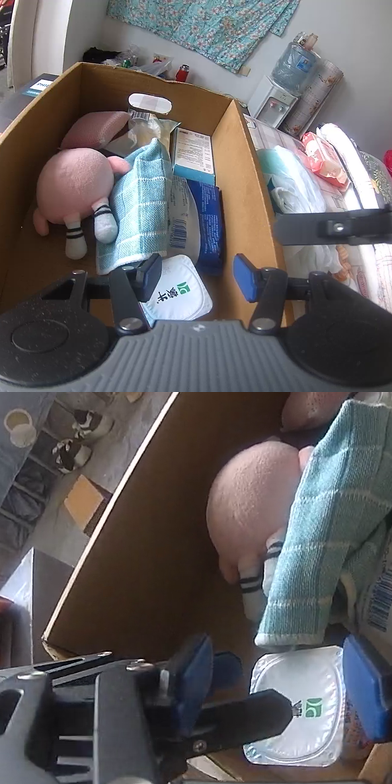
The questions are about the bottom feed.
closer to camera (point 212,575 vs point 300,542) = point 300,542
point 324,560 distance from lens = 0.259 m
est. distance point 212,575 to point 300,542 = 0.174 m
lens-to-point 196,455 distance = 0.405 m
